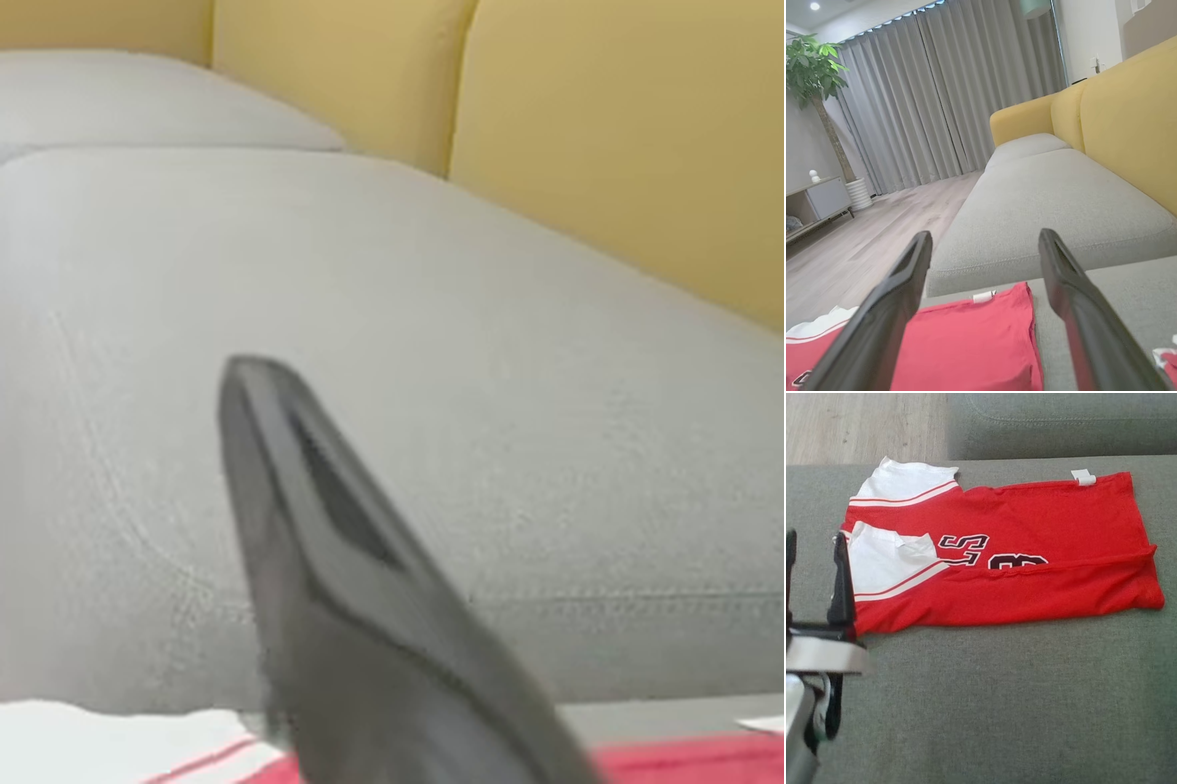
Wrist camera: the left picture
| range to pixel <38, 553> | 73.7 centimeters |
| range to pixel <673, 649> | 66.4 centimeters |
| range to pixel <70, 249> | 109.2 centimeters |
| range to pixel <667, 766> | 44.3 centimeters |
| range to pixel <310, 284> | 97.4 centimeters |
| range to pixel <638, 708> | 53.0 centimeters |
